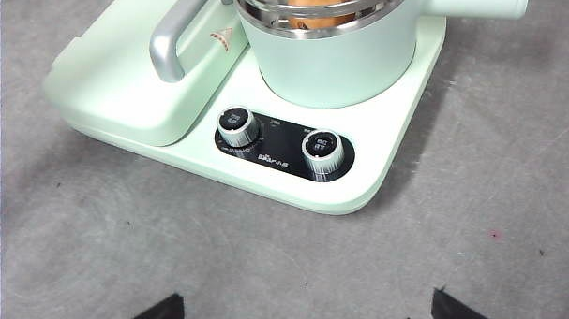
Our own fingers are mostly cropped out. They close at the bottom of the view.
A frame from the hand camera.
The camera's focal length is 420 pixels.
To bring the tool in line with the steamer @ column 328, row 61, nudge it right.
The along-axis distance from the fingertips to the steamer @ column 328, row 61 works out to 0.249 metres.
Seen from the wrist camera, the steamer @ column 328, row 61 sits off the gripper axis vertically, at 0.058 metres up.
